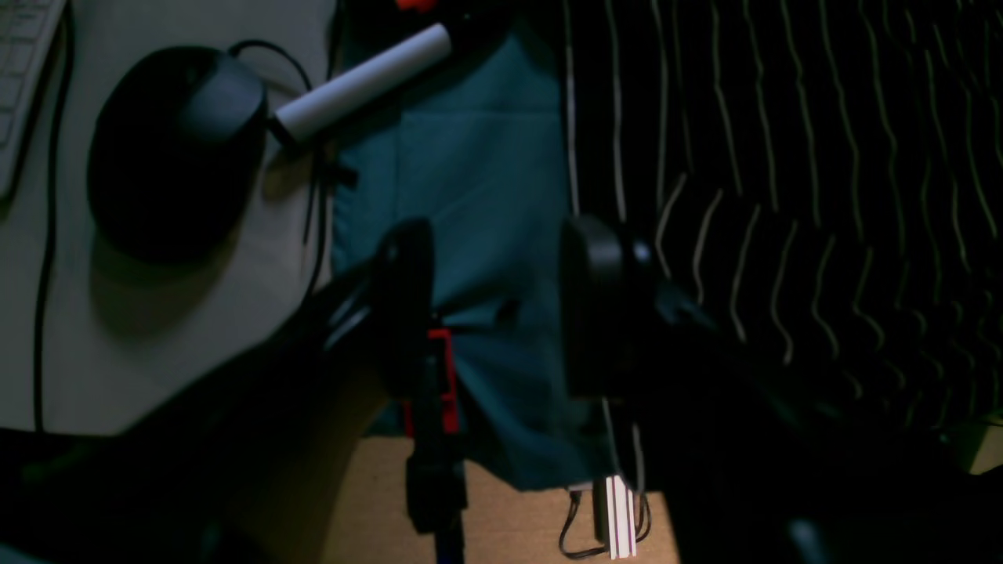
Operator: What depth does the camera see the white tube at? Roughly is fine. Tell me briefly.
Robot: The camera is separated from the white tube by 217 mm.
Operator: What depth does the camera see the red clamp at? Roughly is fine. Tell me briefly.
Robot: The camera is separated from the red clamp by 220 mm.
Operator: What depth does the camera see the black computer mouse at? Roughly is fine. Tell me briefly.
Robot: The camera is separated from the black computer mouse by 199 mm.
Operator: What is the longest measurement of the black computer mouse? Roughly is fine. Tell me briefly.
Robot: Taking its longest dimension, the black computer mouse measures about 109 mm.
